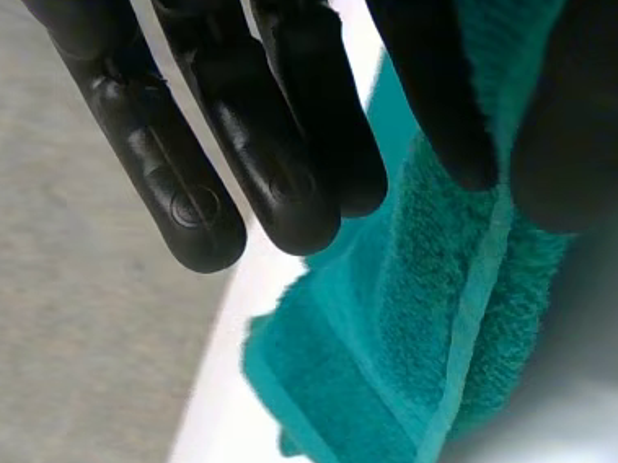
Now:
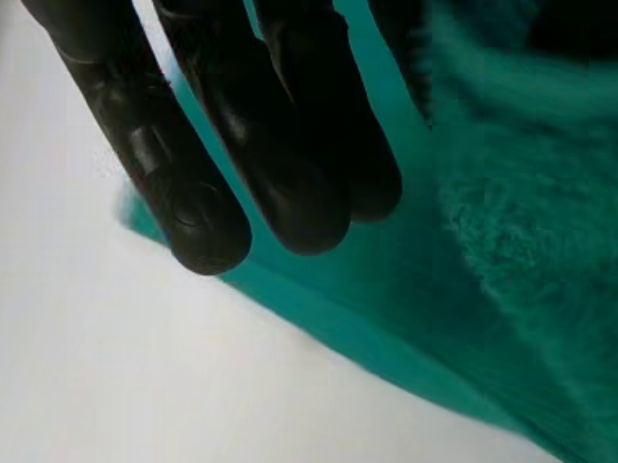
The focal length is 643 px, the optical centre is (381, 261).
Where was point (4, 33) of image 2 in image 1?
[226, 310]
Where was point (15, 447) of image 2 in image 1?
out of view
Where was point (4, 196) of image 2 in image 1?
out of view
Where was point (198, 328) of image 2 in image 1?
out of view
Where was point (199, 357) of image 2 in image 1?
out of view
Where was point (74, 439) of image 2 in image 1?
out of view
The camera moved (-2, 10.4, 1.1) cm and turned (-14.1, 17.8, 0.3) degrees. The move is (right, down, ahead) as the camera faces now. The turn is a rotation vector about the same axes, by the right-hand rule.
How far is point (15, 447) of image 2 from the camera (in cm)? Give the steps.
In image 1: out of view, so can't triangulate
Estimated depth ≈ 41.0 cm
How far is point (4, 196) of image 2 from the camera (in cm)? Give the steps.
In image 1: out of view, so can't triangulate
Estimated depth ≈ 50.2 cm
